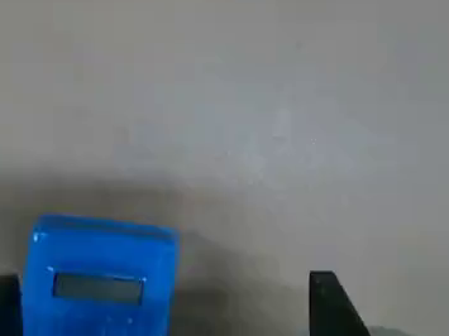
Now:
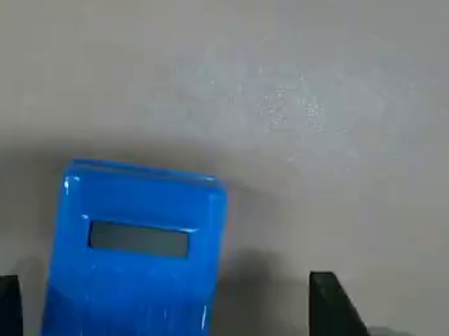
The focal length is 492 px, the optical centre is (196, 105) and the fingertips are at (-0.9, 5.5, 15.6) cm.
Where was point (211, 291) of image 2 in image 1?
[164, 326]
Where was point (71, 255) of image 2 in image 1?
[38, 299]
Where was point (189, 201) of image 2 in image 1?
[142, 252]
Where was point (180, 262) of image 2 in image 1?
[134, 305]
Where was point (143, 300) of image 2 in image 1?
[102, 334]
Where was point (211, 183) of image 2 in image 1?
[163, 235]
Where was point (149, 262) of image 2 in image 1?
[106, 306]
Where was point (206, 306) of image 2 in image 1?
out of view
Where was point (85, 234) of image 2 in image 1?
[50, 284]
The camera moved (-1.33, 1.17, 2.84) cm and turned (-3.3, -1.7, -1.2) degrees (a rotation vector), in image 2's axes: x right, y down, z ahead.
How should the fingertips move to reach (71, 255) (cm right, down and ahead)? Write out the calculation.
Match in image 1: (38, 299)
Lens distortion: small, but there's too little parallax to triangulate reliably
Depth: about 14.5 cm
Right of the camera = (x - centre x) * depth / focal length = (71 - 196) * 14.5 / 492 = -3.7 cm
Down from the camera = (y - centre y) * depth / focal length = (255 - 105) * 14.5 / 492 = 4.4 cm
From the fingertips = (right, down, depth) - fingertips = (-3.7, 4.4, 14.5) - (-0.9, 5.5, 15.6) = (-2.8, -1.1, -1.1) cm
Would the fingertips close on that exact spot? maybe
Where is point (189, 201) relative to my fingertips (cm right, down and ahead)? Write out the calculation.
Match in image 1: (142, 252)
Lens distortion: small
Corrected for the turn = (142, 252) rotated by (3.3, 1.7, 1.2) degrees = (155, 220)
Shift in x = 155 - 189 = -34 px
Pixels from centre = 155 - 196 = -41 px
Depth = (focal length * move right - pixels from centre * move ahead) / shift = (492 * (-1.33) - (-41) * 2.84) / (-34) = (-654.36 - (-116.44)) / (-34) = -537.92 / (-34) = 15.8 cm
Right of the camera = (x - centre x) * depth / focal length = (189 - 196) * 15.8 / 492 = -0.2 cm
Down from the camera = (y - centre y) * depth / focal length = (201 - 105) * 15.8 / 492 = 3.1 cm
From the fingertips = (right, down, depth) - fingertips = (-0.2, 3.1, 15.8) - (-0.9, 5.5, 15.6) = (0.7, -2.4, 0.2) cm
Would the fingertips close on that exact spot? no
